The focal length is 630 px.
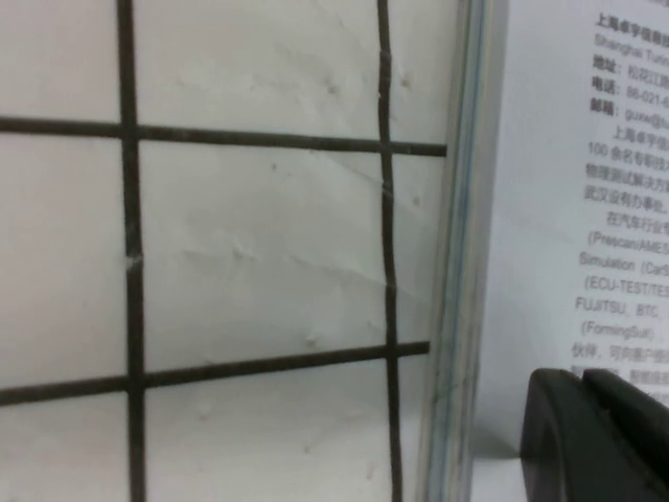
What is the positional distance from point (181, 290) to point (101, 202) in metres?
0.024

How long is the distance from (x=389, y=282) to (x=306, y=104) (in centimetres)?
4.8

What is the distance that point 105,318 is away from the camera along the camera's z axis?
0.430 ft

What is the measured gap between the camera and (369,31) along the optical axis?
0.158 m

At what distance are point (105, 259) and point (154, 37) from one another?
0.162 ft

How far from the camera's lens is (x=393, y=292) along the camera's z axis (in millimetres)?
158

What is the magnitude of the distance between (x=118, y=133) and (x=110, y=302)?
0.117ft

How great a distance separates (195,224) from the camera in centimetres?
13.9

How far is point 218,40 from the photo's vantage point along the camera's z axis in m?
0.143

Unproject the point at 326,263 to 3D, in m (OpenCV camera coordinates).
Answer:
(-0.001, 0.001, 0.151)

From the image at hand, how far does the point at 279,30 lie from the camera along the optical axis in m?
0.149

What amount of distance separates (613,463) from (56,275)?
0.343 ft

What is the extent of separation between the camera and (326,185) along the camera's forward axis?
152 mm

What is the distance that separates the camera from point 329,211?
152mm

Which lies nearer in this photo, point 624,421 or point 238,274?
point 624,421

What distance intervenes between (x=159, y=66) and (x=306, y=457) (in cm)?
9.4

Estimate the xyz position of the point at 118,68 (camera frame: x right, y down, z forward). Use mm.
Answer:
(-45, -40, 134)

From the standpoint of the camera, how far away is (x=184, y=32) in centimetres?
14.0

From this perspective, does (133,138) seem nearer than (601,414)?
No

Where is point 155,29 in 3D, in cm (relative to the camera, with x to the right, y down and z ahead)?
(-3.8, -5.0, 13.8)
